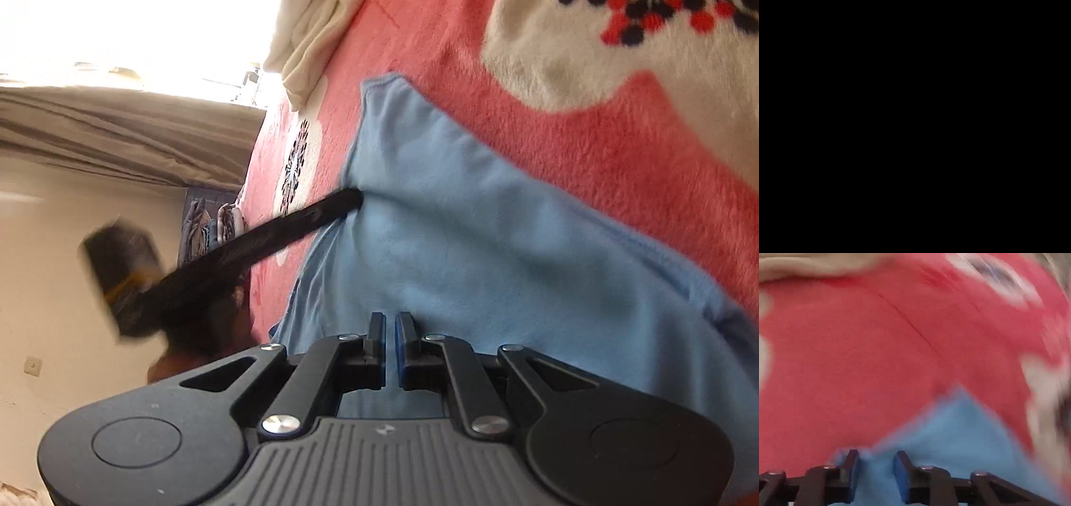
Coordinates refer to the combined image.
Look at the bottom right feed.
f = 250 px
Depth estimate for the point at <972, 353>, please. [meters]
The point at <972, 353> has a depth from the camera of 0.25 m.
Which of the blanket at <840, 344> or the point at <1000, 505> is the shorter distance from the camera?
Of the two, the blanket at <840, 344> and the point at <1000, 505>, the one nearest the camera is the point at <1000, 505>.
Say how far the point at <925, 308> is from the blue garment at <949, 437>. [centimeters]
The actual distance between the point at <925, 308> and the blue garment at <949, 437> is close to 17 cm.
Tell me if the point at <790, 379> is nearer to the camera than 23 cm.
yes
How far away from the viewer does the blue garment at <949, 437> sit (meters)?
The blue garment at <949, 437> has a depth from the camera of 0.17 m.
